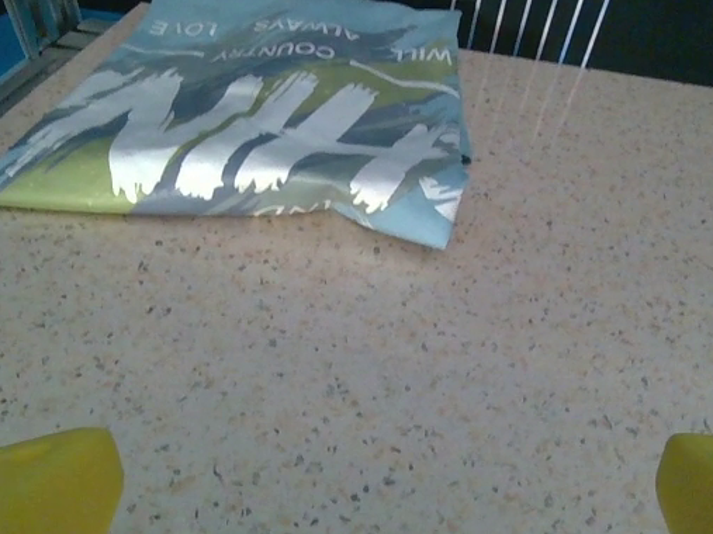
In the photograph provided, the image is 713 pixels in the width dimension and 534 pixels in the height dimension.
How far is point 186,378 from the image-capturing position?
20.3 centimetres

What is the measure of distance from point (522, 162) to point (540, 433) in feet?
0.58

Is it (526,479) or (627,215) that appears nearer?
(526,479)

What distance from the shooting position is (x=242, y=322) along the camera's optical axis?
8.75 inches

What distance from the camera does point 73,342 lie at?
21.0 cm

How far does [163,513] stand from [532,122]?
305mm

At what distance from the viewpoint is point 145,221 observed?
0.853 ft

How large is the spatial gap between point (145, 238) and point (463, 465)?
0.17 meters

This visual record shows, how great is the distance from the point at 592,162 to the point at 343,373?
21.5 centimetres

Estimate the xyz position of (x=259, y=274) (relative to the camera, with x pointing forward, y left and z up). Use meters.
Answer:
(0.241, 0.042, -0.003)

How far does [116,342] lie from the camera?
0.694 feet

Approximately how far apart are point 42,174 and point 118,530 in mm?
161

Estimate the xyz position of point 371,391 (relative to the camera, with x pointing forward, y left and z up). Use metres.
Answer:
(0.204, -0.006, -0.046)

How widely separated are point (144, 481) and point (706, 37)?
46.1 centimetres

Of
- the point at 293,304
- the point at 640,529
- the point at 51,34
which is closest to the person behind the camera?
the point at 640,529

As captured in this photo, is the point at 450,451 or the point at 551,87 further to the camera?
the point at 551,87

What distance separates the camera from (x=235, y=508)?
17.2cm

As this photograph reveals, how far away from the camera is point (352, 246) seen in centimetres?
25.7

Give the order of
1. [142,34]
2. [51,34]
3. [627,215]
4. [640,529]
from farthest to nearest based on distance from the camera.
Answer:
1. [51,34]
2. [142,34]
3. [627,215]
4. [640,529]

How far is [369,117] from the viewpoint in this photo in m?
0.29

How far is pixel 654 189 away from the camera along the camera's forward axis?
310mm

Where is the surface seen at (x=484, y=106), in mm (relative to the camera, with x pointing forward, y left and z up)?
(364, -86, 109)
